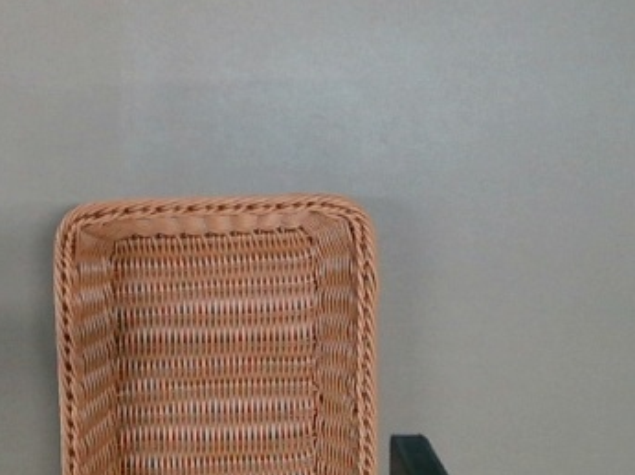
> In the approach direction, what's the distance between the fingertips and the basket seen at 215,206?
375 millimeters
